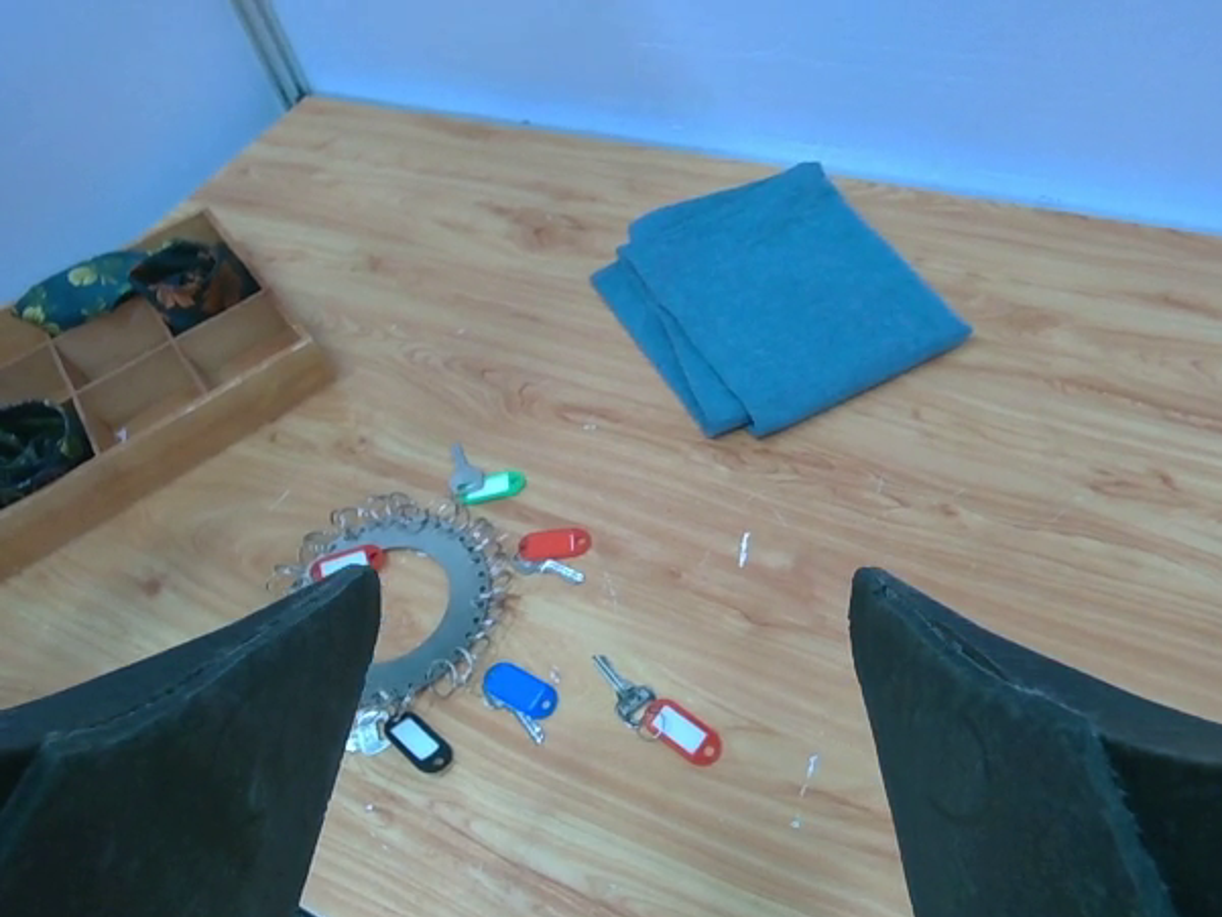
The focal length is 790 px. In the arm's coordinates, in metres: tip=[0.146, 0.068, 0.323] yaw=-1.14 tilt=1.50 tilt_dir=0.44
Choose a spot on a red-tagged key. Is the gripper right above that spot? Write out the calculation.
Red-tagged key: at (665, 720)
Going straight down, the gripper lands at: (701, 886)
Offset right in the picture ~ -0.016 m
Offset up in the picture ~ 0.087 m
Picture right, in the arm's axes = (cos(yaw), sin(yaw)) = (cos(-1.14), sin(-1.14)) = (0.418, -0.909)
Picture up, in the arm's axes = (-sin(yaw), cos(yaw)) = (0.909, 0.418)
Move = offset right * picture right + offset up * picture up = -0.016 * (0.418, -0.909) + 0.087 * (0.909, 0.418) = (0.072, 0.051) m
Target = tip + move = (0.146, 0.068) + (0.072, 0.051) = (0.218, 0.119) m
Distance to move = sqrt(0.072**2 + 0.051**2) = 0.088 m
Lined up (within 0.02 m)? 0.088 >= 0.02, so no
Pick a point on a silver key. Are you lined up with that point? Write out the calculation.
Silver key: at (468, 478)
Going straight down, the gripper lands at: (701, 886)
Offset right in the picture ~ -0.157 m
Offset up in the picture ~ 0.271 m
Picture right, in the arm's axes = (cos(yaw), sin(yaw)) = (cos(-1.14), sin(-1.14)) = (0.418, -0.909)
Picture up, in the arm's axes = (-sin(yaw), cos(yaw)) = (0.909, 0.418)
Move = offset right * picture right + offset up * picture up = -0.157 * (0.418, -0.909) + 0.271 * (0.909, 0.418) = (0.181, 0.256) m
Target = tip + move = (0.146, 0.068) + (0.181, 0.256) = (0.327, 0.324) m
Distance to move = sqrt(0.181**2 + 0.256**2) = 0.314 m
Lined up (within 0.02 m)? 0.314 >= 0.02, so no
